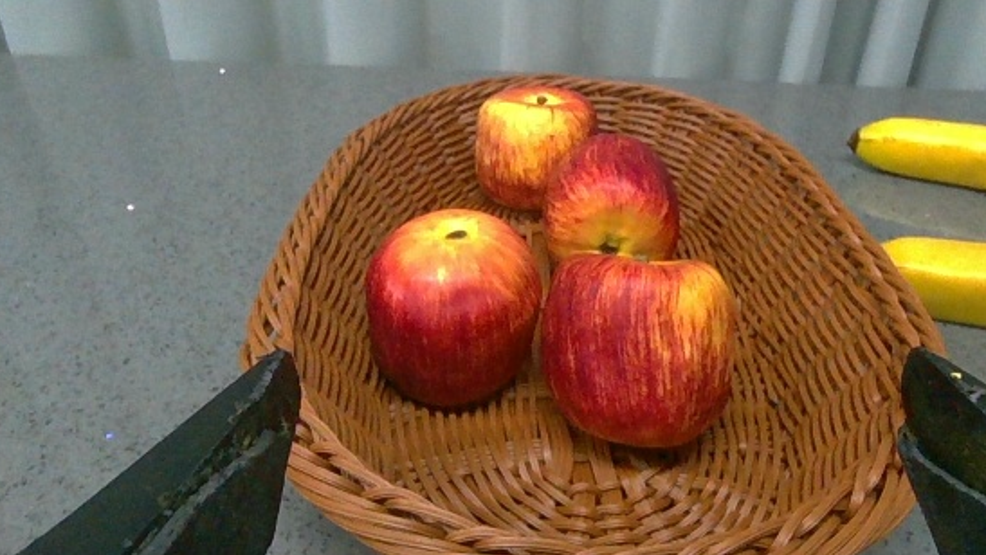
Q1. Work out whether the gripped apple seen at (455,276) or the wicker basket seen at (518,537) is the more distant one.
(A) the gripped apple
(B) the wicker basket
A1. (A)

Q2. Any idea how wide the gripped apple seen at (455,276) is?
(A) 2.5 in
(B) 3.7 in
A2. (A)

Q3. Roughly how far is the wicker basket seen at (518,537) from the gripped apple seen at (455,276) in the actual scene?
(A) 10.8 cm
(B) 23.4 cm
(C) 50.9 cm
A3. (A)

